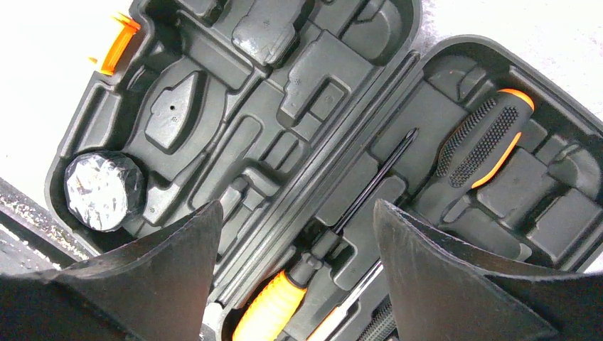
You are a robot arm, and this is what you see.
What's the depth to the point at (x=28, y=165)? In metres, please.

0.243 m

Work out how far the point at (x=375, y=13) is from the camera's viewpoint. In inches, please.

7.5 in

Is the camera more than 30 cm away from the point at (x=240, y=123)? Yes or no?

no

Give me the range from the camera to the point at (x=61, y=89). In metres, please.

0.231 m

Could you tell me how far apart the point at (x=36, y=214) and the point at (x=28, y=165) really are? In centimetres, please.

4.2 cm

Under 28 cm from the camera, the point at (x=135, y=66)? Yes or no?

yes

